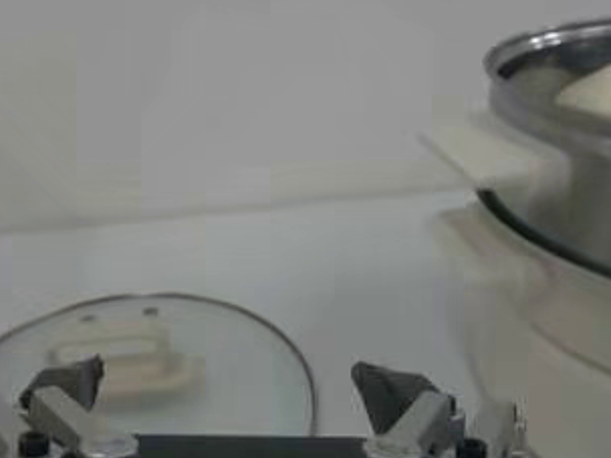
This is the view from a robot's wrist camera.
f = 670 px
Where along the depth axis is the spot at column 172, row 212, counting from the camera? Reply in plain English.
In this image, the depth of the spot at column 172, row 212 is roughly 74.2 centimeters.
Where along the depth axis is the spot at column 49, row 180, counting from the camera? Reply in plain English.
In this image, the depth of the spot at column 49, row 180 is roughly 70.9 centimeters.
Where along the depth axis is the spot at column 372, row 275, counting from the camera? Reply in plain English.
In this image, the depth of the spot at column 372, row 275 is roughly 61.4 centimeters.
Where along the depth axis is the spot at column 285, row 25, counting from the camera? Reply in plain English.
In this image, the depth of the spot at column 285, row 25 is roughly 66.9 centimeters.
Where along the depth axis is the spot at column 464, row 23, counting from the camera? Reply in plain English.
In this image, the depth of the spot at column 464, row 23 is roughly 69.2 centimeters.
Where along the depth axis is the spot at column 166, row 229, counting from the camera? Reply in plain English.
In this image, the depth of the spot at column 166, row 229 is roughly 70.6 centimeters.
